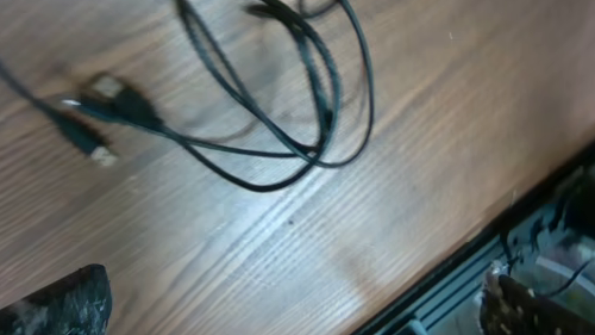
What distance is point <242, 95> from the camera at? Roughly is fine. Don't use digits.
Eleven inches.

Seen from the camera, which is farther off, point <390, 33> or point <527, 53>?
Point <527, 53>.

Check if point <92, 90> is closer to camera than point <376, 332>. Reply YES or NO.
YES.

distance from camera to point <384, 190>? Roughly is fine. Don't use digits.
Fifteen inches.

